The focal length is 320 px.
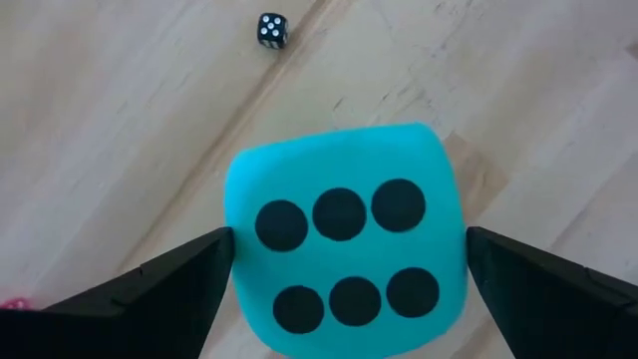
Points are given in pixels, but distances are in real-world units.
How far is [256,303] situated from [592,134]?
19.9 cm

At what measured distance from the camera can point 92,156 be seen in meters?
0.182

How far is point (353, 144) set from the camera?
0.341 feet

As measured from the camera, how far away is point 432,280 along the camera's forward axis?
0.339 feet

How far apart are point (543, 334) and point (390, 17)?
16.0 cm

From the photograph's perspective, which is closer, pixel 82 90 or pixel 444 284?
pixel 444 284

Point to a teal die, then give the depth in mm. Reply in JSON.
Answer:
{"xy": [344, 239], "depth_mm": 103}

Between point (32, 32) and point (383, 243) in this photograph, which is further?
point (32, 32)

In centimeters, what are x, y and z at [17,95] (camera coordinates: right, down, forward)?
(-17.0, -4.9, 17.9)

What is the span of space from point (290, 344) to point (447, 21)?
175 millimetres

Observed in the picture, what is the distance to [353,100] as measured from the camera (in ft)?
0.584

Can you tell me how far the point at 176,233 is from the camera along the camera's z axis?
7.31 inches

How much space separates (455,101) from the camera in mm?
178

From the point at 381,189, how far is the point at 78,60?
0.606 feet

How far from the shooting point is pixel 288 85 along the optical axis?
17.7 cm

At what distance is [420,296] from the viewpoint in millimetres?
104

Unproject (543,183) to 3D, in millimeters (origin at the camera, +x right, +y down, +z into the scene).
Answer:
(126, 1, 181)
